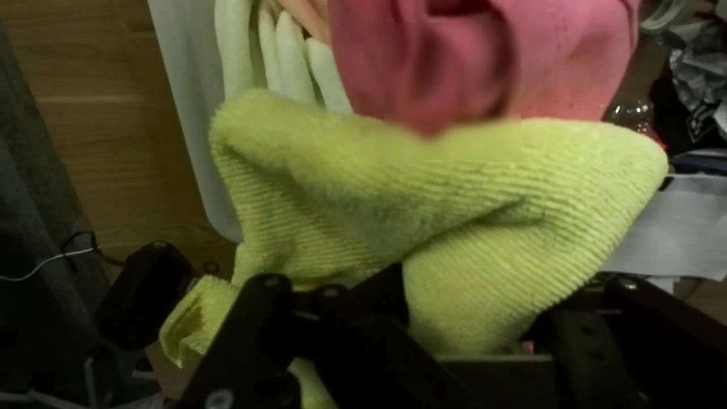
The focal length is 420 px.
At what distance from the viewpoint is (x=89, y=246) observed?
1.700 m

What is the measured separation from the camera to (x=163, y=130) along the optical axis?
0.676 m

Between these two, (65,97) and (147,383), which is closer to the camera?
(65,97)

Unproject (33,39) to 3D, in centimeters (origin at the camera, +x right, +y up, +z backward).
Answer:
(-47.1, 23.8, -59.4)

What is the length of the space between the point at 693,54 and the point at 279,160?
78.5 cm

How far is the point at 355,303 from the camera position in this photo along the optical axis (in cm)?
11.5

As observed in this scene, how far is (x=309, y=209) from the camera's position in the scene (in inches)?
4.92

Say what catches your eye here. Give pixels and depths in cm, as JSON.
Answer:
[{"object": "yellow cloth", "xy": [455, 216], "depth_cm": 10.1}]

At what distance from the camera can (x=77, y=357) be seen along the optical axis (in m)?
2.063

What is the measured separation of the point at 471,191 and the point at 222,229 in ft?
0.992

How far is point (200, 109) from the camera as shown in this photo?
12.51 inches

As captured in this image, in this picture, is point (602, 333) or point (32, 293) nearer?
point (602, 333)

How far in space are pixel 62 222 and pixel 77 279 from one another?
1.005ft

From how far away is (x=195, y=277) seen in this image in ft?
2.846

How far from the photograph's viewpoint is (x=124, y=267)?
77.6 centimetres

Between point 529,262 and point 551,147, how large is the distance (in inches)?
1.14

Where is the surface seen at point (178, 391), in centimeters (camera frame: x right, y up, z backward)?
(-48.2, -47.6, -107.6)

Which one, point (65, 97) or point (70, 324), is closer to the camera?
point (65, 97)
